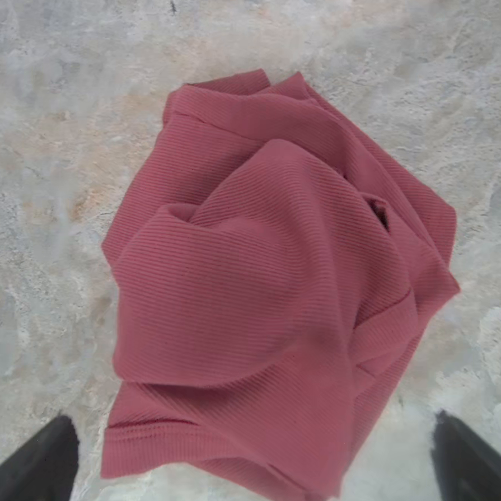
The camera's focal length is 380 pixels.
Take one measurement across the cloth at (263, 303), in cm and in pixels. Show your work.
Actual size ≈ 17.7 cm
Opposite edges: (191, 463), (347, 119)
Size in pixels = √((347 − 191)² + (463 − 119)²) = 378 px
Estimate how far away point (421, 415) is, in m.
0.219
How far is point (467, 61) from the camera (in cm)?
24.8
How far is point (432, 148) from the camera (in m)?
0.241
